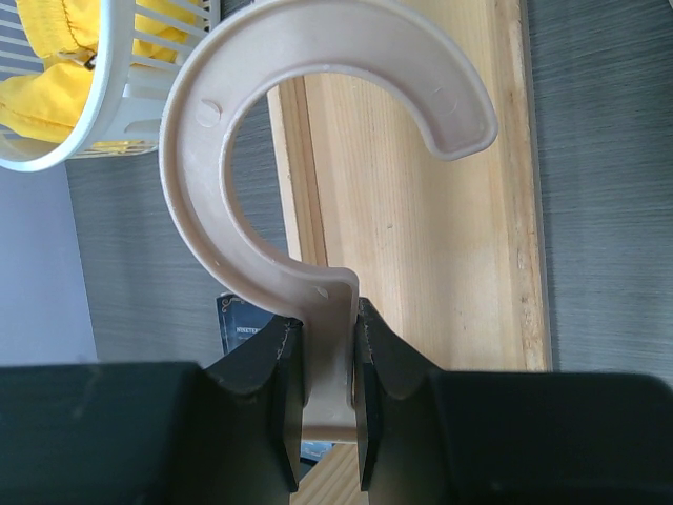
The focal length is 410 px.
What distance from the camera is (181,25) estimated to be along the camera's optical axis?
17.07 inches

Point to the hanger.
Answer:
(326, 32)

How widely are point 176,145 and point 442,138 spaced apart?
2.45 inches

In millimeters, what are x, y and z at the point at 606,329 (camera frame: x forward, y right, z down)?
(337, 222, 64)

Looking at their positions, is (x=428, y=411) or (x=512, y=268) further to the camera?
(x=512, y=268)

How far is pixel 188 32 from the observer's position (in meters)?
0.446

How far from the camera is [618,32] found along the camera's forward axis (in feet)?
0.989

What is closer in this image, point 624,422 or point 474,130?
point 624,422

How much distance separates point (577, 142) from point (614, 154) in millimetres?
27

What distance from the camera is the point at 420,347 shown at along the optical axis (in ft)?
1.389

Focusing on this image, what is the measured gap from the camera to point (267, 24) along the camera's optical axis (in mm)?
85

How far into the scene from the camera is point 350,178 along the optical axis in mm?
433

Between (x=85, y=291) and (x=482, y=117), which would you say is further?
(x=85, y=291)

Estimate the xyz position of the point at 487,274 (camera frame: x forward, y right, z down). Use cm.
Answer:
(37.7, 13.7, 2.0)

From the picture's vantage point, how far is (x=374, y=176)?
418 mm

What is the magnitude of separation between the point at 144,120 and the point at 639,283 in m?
0.516

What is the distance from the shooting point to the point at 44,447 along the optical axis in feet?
0.099

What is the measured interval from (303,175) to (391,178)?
0.093 metres
